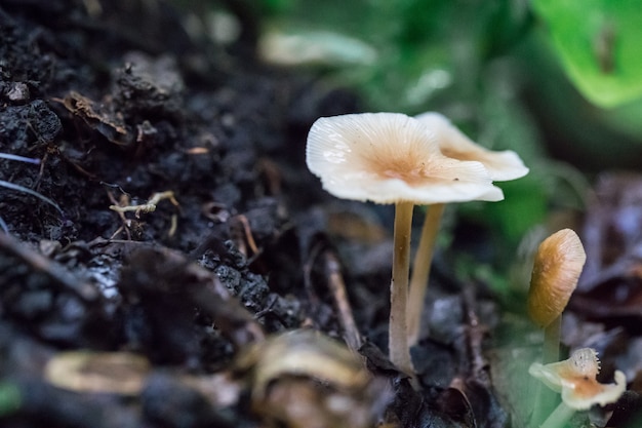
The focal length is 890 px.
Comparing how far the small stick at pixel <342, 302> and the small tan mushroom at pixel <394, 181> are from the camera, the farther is the small stick.
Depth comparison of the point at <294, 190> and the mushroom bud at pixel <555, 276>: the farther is the point at <294, 190>.
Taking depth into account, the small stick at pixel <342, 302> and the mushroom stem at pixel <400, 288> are 17 mm apart.
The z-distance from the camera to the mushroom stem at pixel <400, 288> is 136 mm.
